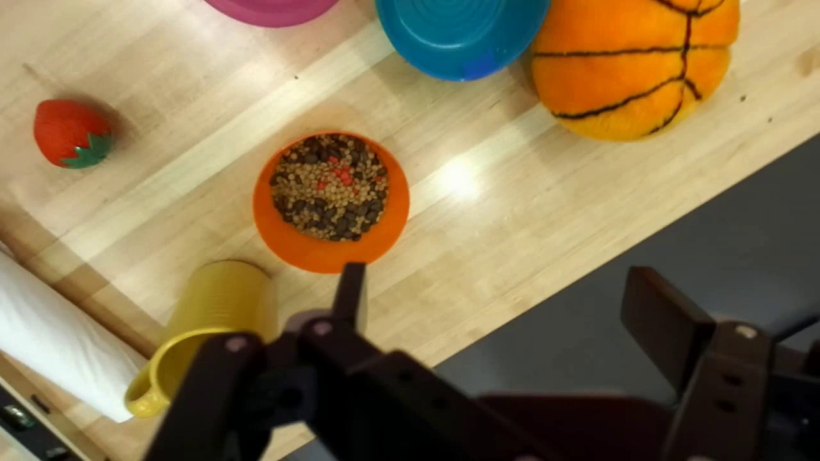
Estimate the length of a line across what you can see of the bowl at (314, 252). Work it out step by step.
Actual size: about 12.1 cm
Edges: (257, 227), (405, 177)
Size in pixels = sqrt((405 - 257)^2 + (227 - 177)^2) = 156 px
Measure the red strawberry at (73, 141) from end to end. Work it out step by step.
Actual size: about 4.6 cm
Edges: (73, 100), (73, 168)
Size in pixels = 168 - 100 = 68 px
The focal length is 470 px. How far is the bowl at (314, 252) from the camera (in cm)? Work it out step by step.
Depth = focal length * actual size / size in pixels = 470 * 12.1 / 156 = 36.5 cm
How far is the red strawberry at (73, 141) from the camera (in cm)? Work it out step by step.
Depth = focal length * actual size / size in pixels = 470 * 4.6 / 68 = 31.8 cm
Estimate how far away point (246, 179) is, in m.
0.388
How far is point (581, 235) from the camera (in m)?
0.484
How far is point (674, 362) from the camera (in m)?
0.130
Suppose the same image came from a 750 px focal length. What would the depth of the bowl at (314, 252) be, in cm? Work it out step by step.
Depth = focal length * actual size / size in pixels = 750 * 12.1 / 156 = 58.2 cm
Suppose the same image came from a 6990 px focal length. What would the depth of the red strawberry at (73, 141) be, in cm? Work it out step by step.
Depth = focal length * actual size / size in pixels = 6990 * 4.6 / 68 = 472.9 cm
